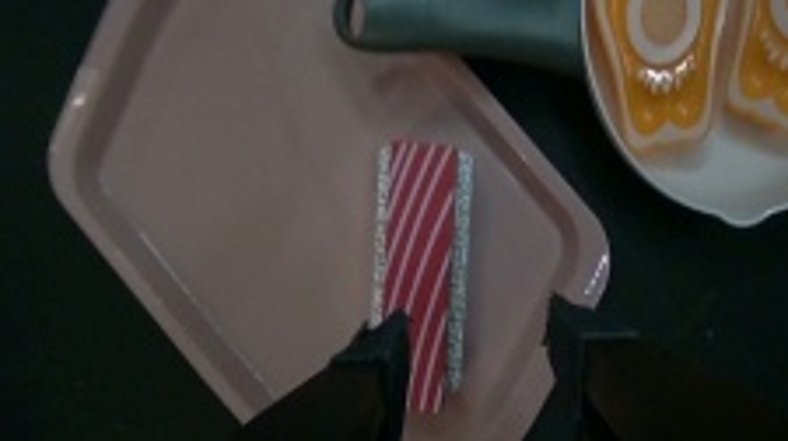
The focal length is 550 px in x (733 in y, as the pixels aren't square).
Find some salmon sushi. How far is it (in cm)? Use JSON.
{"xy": [429, 229], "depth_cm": 21.4}
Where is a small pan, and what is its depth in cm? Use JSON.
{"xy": [737, 12], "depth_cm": 19.5}
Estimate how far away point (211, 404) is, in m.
0.258
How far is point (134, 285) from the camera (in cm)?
25.1
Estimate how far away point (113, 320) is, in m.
0.263
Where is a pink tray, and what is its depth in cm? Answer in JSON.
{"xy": [211, 152], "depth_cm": 24.8}
